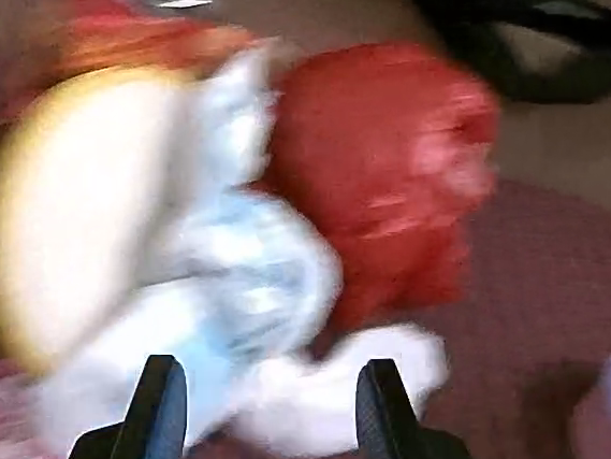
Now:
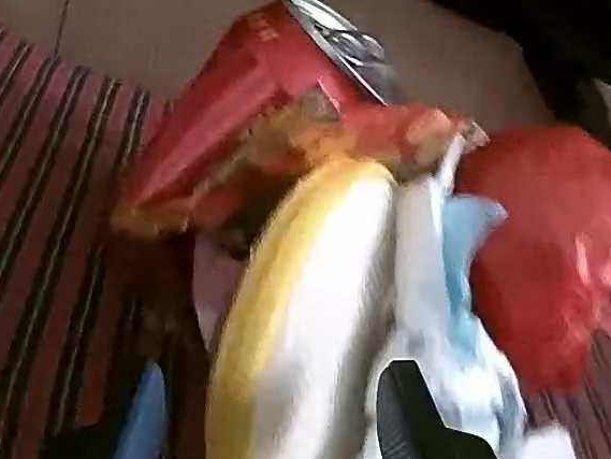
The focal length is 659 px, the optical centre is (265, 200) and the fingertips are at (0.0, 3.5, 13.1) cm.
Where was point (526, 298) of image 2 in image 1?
[341, 191]
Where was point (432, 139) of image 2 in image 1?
[223, 50]
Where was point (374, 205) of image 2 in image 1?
[149, 101]
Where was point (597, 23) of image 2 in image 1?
out of view
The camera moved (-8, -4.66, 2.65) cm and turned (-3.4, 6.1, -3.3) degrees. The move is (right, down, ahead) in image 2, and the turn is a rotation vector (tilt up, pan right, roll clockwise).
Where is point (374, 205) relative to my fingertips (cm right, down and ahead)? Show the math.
Match in image 1: (149, 101)
Lens distortion: small
Corrected for the turn = (149, 101) rotated by (3.4, -6.1, 3.3) degrees = (81, 49)
Shift in x = 81 - 374 = -293 px
Pixels from centre = 81 - 265 = -184 px
Depth = (focal length · move right - pixels from centre · move ahead) / shift = (659 · (-8) - (-184) · 2.65) / (-293) = (-5272 - (-487.6)) / (-293) = -4784.4 / (-293) = 16.3 cm
Right of the camera = (x - centre x) · depth / focal length = (374 - 265) · 16.3 / 659 = 2.7 cm
Down from the camera = (y - centre y) · depth / focal length = (205 - 200) · 16.3 / 659 = 0.1 cm
Offset = (right, down, depth) - fingertips = (2.7, 0.1, 16.3) - (0.0, 3.5, 13.1) = (2.7, -3.4, 3.2) cm
Between the fingers? no
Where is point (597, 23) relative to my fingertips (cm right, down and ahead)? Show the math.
Match in image 1: out of view, so can't triangulate
Estimated depth ≈ 26.7 cm
Right of the camera ≈ 15.2 cm
Down from the camera ≈ -8.1 cm
Offset = (right, down, depth) - fingertips = (15.2, -8.1, 26.7) - (0.0, 3.5, 13.1) = (15.2, -11.6, 13.6) cm
Between the fingers? no
